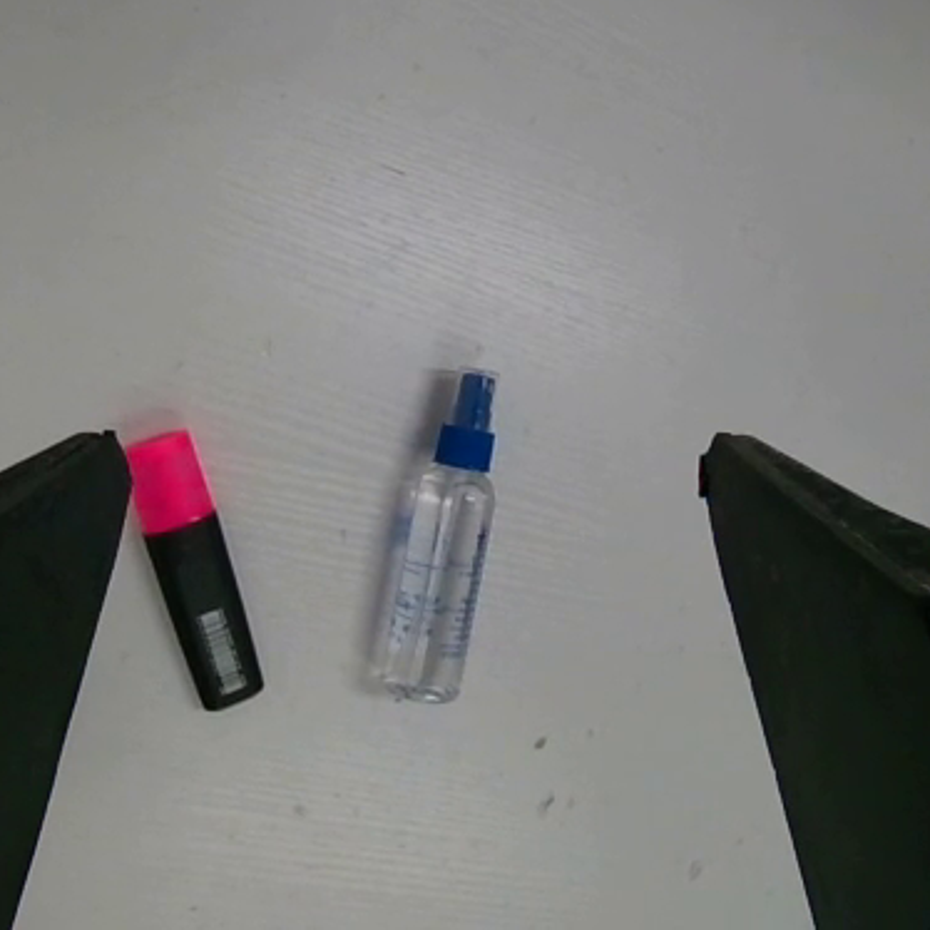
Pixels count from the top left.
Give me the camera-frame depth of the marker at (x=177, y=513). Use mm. The depth is 353 millimetres.
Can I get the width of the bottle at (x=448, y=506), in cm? The bottle at (x=448, y=506): about 3.7 centimetres.
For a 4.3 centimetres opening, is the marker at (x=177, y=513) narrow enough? Yes
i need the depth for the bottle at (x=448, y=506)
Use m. Around 0.387 metres.
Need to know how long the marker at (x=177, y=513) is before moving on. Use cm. 10.4 centimetres, roughly.
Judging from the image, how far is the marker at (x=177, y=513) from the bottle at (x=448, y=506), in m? Roughly 0.104 metres in a straight line.
